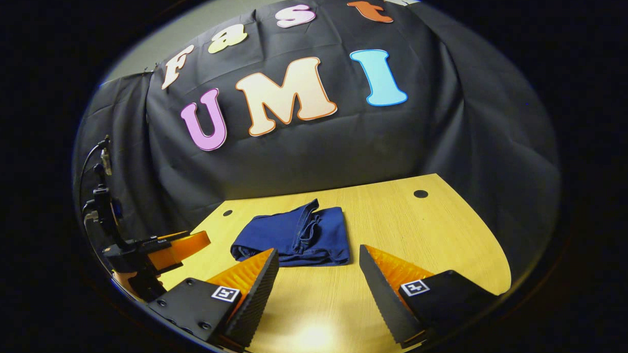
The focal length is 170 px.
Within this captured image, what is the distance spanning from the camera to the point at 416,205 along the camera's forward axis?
18.71 inches

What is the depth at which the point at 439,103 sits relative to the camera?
17.57 inches

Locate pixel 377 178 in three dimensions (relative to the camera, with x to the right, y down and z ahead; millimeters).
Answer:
(269, 9, 662)

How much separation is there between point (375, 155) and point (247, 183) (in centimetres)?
58.3

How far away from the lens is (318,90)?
1.631ft

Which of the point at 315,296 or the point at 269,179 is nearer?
the point at 315,296

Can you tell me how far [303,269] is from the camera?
347 millimetres

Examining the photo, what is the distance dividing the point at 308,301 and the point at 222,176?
710mm

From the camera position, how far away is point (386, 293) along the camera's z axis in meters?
0.064

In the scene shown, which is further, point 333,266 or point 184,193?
point 184,193

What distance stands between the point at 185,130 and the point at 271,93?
1.591 feet

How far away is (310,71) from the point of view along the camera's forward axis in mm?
458

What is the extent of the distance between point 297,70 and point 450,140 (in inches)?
27.24

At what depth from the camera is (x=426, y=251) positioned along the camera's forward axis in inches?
11.57

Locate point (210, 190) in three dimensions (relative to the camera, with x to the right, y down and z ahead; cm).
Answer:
(-56.9, 8.2, 76.7)

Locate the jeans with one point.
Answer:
[291,237]

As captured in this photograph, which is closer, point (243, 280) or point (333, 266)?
point (243, 280)

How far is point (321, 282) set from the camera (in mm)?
302
